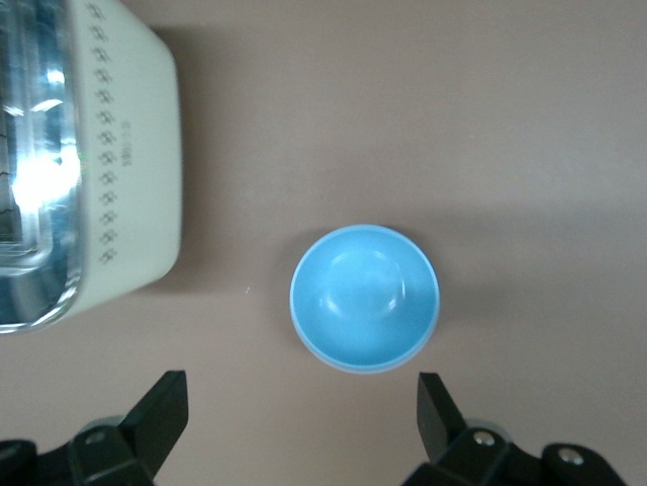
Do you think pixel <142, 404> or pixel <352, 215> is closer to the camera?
pixel <142, 404>
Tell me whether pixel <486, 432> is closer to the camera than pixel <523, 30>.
yep
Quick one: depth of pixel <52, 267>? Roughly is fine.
approximately 9 inches
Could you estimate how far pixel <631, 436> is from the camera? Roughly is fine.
approximately 16 inches
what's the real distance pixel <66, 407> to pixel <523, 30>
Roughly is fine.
approximately 25 inches
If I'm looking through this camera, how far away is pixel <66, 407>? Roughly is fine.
approximately 17 inches
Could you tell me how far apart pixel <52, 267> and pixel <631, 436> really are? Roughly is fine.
approximately 22 inches
